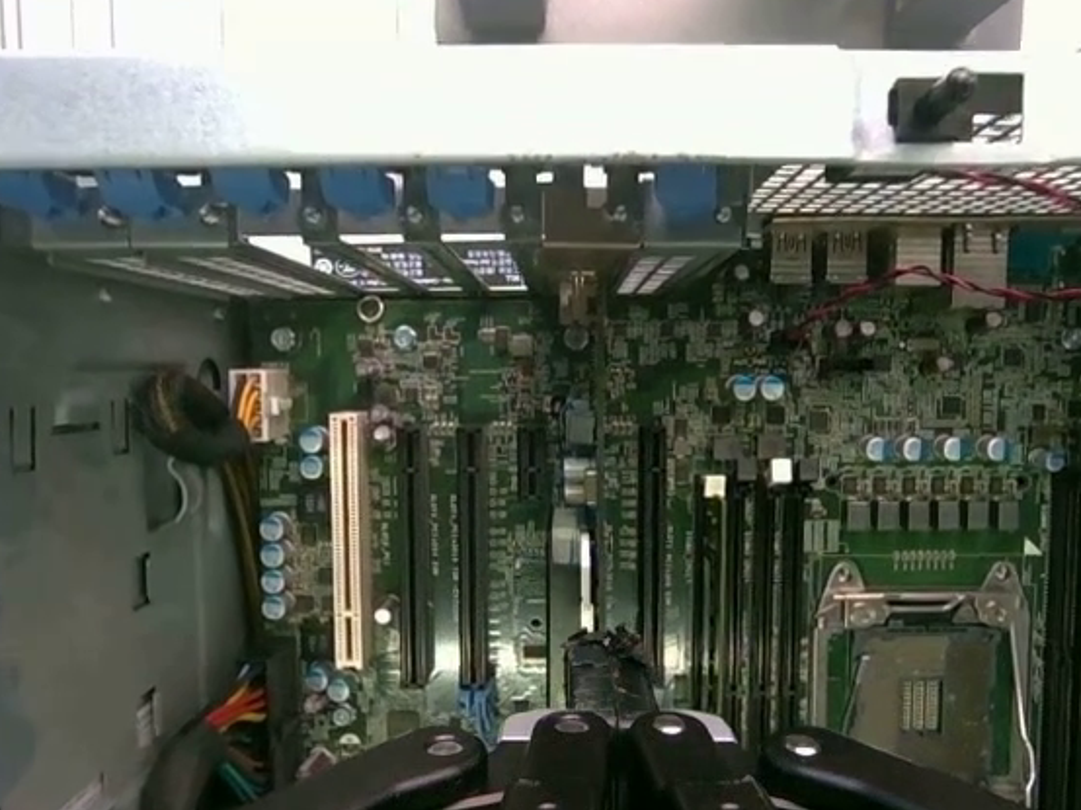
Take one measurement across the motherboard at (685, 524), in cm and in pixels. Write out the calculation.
Real span: about 27.1 cm
Endpoints: (264, 520), (1050, 528)
Span in pixels = sqrt((1050 - 264)^2 + (528 - 520)^2) = 786 px
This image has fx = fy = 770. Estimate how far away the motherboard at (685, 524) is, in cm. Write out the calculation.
Depth = focal length * real span / span in pixels = 770 * 27.1 / 786 = 26.5 cm
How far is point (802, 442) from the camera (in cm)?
26.3
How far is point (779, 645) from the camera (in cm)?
26.7
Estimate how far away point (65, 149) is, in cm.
11.1
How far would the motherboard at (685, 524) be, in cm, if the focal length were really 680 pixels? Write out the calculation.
Depth = focal length * real span / span in pixels = 680 * 27.1 / 786 = 23.4 cm
